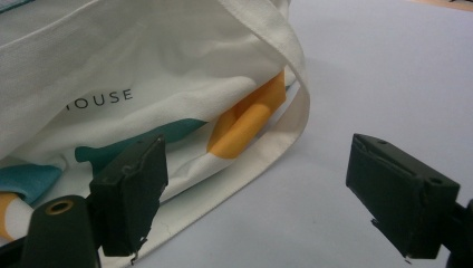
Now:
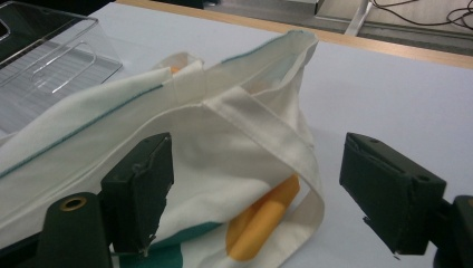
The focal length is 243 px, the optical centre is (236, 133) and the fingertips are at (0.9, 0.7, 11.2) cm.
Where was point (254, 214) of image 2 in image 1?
[238, 118]
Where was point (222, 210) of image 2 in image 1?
[204, 106]
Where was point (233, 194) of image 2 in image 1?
[216, 90]
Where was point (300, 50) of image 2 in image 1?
out of view
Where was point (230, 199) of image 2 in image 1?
[212, 94]
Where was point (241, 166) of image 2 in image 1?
[226, 66]
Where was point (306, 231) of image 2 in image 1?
[290, 137]
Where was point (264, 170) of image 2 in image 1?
[251, 67]
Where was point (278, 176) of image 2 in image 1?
[265, 74]
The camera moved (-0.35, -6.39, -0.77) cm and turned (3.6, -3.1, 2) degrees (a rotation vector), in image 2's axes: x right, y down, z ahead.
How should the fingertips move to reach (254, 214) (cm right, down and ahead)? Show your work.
In image 1: (238, 118)
Lens distortion: small
Without the rotation = (238, 118) rotated by (-3.6, 3.1, -2) degrees = (251, 133)
Shift in y = 133 - 214 = -81 px
Pixels from centre = 133 - 133 = 0 px
Depth = (focal length * move down - pixels from centre * move ahead) / shift = (243 * (-6.39) - 0 * (-0.77)) / (-81) = (-1552.77 - 0) / (-81) = -1552.77 / (-81) = 19.2 cm
Right of the camera = (x - centre x) * depth / focal length = (254 - 236) * 19.2 / 243 = 1.4 cm
Down from the camera = (y - centre y) * depth / focal length = (214 - 133) * 19.2 / 243 = 6.4 cm
From the fingertips = (right, down, depth) - fingertips = (1.4, 6.4, 19.2) - (0.9, 0.7, 11.2) = (0.5, 5.7, 8.0) cm
If I closed now, would that point be between the fingertips? no
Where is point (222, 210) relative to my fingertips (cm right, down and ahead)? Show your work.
In image 1: (204, 106)
Lens distortion: small
Without the rotation = (204, 106) rotated by (-3.6, 3.1, -2) degrees = (217, 122)
Shift in y = 122 - 210 = -88 px
Pixels from centre = 122 - 133 = -11 px
Depth = (focal length * move down - pixels from centre * move ahead) / shift = (243 * (-6.39) - (-11) * (-0.77)) / (-88) = (-1552.77 - 8.47) / (-88) = -1561.24 / (-88) = 17.7 cm
Right of the camera = (x - centre x) * depth / focal length = (222 - 236) * 17.7 / 243 = -1.0 cm
Down from the camera = (y - centre y) * depth / focal length = (210 - 133) * 17.7 / 243 = 5.6 cm
From the fingertips = (right, down, depth) - fingertips = (-1.0, 5.6, 17.7) - (0.9, 0.7, 11.2) = (-1.9, 4.9, 6.5) cm
If I closed now, would that point be between the fingertips? no
